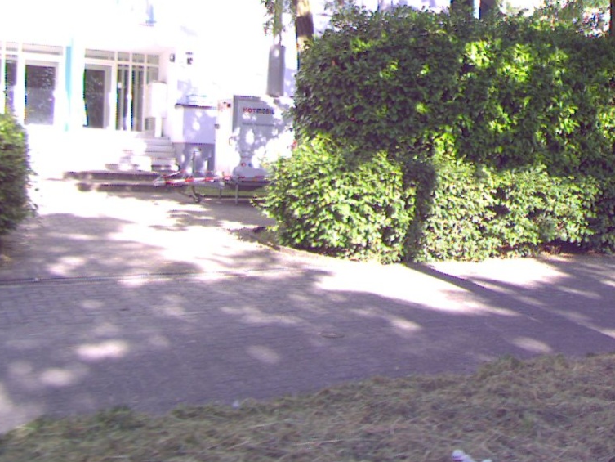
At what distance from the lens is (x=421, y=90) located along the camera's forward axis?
992cm

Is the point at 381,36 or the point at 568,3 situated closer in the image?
the point at 381,36

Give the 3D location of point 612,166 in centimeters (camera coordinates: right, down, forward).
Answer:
(415, -83, 1050)

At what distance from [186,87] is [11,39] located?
21.5ft

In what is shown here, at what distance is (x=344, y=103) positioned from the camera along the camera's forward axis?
10204mm

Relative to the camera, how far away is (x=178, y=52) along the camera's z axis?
72.0 ft

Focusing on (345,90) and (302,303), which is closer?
(302,303)

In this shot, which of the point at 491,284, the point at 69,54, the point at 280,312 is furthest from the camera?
the point at 69,54

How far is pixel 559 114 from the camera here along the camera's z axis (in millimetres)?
10461

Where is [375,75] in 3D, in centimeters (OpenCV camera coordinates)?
(86, -187, 997)

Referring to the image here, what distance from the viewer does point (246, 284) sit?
299 inches

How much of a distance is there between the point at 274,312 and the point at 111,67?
19148 mm

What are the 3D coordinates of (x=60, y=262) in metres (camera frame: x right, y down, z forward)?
(-2.40, 0.28, 8.39)

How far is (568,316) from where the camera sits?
21.8 feet

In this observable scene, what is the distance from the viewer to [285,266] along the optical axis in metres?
8.55

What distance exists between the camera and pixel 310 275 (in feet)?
26.4

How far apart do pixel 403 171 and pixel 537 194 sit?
1978mm

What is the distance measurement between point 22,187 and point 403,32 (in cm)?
483

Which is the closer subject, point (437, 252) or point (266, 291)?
point (266, 291)

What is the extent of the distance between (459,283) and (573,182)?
3.12 m

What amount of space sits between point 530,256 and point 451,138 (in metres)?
1.73

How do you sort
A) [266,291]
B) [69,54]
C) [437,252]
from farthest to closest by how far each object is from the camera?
[69,54]
[437,252]
[266,291]

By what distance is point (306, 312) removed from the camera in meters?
6.53
